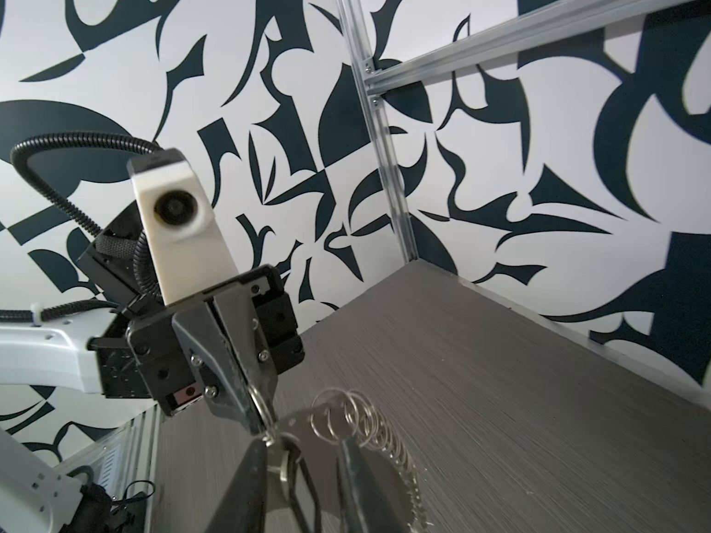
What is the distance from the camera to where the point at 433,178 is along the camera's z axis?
686 mm

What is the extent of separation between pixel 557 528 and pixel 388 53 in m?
0.71

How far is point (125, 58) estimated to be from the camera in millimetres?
471

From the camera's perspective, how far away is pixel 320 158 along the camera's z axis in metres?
0.70

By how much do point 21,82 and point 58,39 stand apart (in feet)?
0.28

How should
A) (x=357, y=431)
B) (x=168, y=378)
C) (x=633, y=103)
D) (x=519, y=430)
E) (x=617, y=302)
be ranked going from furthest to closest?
(x=617, y=302) > (x=519, y=430) > (x=633, y=103) > (x=168, y=378) > (x=357, y=431)

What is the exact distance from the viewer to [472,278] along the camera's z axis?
2.389 feet

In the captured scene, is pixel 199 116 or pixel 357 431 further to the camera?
pixel 199 116

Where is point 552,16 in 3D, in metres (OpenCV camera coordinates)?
(0.202, -0.247, 0.373)

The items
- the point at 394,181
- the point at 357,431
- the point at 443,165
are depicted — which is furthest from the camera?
the point at 394,181

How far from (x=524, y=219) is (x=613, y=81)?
0.674ft

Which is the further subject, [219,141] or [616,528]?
[219,141]

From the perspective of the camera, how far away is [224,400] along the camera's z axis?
0.532ft

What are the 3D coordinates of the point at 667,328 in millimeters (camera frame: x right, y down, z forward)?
(380, 73, 455)

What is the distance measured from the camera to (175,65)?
0.51m

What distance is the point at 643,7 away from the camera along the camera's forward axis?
0.32 meters

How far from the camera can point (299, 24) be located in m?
0.60

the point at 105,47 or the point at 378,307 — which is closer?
the point at 105,47

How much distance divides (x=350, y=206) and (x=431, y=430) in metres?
0.49

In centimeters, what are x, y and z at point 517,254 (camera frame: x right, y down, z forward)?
(27.4, -1.8, 59.5)

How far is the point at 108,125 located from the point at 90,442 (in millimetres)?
666

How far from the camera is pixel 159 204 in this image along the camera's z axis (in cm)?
14.3

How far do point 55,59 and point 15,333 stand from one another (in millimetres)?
452
